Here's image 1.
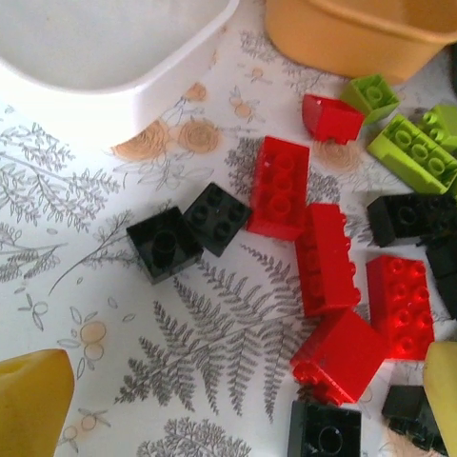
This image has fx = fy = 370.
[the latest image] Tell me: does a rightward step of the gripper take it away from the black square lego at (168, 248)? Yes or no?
Yes.
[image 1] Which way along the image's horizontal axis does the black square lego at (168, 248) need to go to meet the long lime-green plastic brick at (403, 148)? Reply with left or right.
right
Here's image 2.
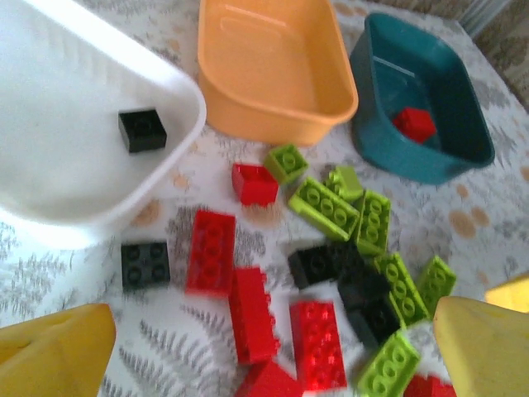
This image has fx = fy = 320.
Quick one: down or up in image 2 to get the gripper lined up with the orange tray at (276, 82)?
up
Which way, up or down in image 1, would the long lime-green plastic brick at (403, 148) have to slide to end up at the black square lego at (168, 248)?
down
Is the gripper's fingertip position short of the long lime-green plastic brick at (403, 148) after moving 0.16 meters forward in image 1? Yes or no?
Yes.
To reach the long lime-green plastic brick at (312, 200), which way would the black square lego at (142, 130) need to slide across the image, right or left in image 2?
right
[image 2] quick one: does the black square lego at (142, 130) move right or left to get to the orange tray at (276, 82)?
right
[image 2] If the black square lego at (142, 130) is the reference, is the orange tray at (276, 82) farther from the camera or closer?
farther
